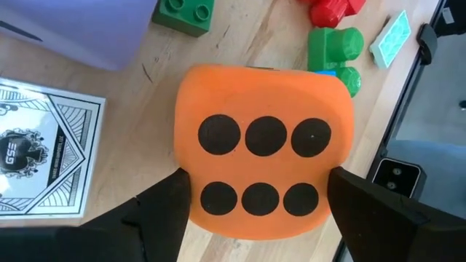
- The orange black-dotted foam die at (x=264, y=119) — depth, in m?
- 0.092 metres.
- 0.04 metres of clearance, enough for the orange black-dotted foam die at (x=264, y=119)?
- No.
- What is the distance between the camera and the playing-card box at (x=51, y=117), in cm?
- 11.2 centimetres.
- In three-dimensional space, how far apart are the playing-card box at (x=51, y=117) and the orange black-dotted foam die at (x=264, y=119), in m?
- 0.101 metres.
